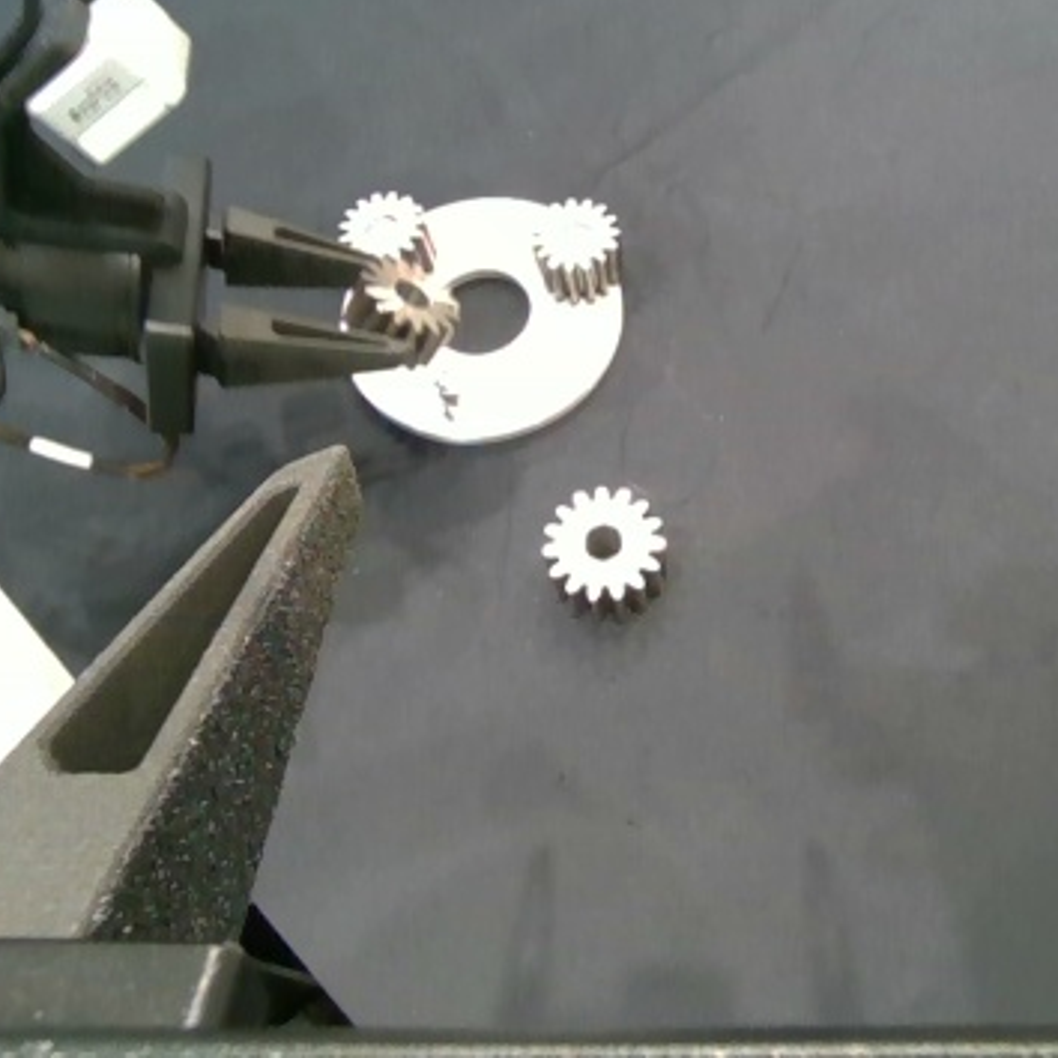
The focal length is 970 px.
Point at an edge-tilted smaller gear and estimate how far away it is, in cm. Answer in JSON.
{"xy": [393, 210], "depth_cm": 45.4}
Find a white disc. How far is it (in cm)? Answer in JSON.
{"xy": [479, 398], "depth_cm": 45.3}
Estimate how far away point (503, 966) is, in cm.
36.9
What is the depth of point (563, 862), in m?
0.38
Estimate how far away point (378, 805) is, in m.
0.39
